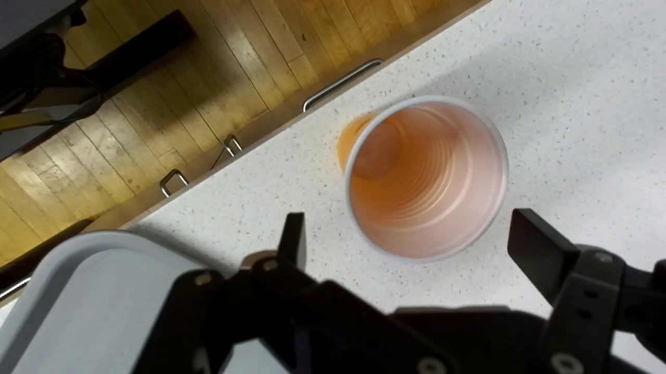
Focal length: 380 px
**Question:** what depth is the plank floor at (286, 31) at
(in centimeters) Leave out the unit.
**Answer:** 109.9

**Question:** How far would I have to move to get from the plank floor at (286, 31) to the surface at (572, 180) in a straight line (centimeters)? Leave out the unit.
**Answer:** 93.7

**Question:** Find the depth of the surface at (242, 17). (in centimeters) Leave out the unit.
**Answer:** 106.7

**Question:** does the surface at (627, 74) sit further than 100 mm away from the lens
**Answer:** yes

